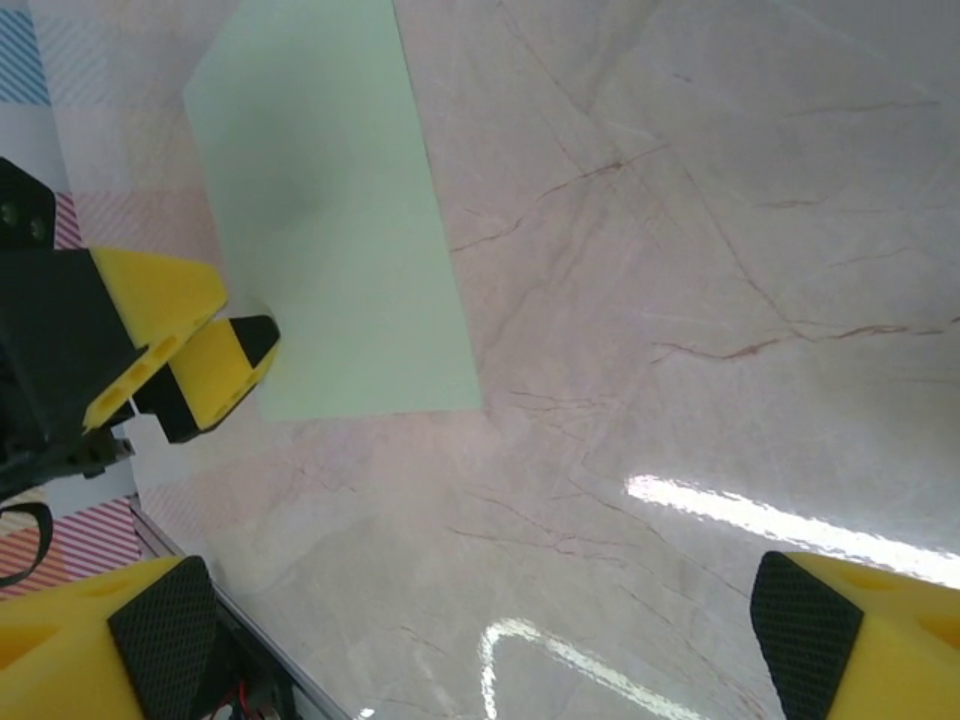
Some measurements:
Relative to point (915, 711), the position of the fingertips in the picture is higher.
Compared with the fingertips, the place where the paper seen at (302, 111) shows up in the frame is higher.
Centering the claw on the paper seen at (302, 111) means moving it 7.2 centimeters to the left and 5.8 centimeters up.
